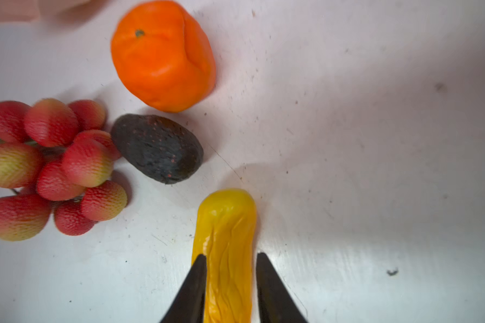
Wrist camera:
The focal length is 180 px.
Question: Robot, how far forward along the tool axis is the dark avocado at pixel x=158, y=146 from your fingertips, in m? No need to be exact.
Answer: 0.07 m.

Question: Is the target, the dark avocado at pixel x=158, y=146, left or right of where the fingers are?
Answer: Left.

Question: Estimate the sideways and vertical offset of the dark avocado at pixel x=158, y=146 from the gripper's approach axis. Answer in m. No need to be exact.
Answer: Left 0.05 m / up 0.03 m.

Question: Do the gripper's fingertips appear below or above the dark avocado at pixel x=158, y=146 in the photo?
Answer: Below.

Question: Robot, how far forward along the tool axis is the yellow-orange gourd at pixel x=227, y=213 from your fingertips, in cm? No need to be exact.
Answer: 4 cm.

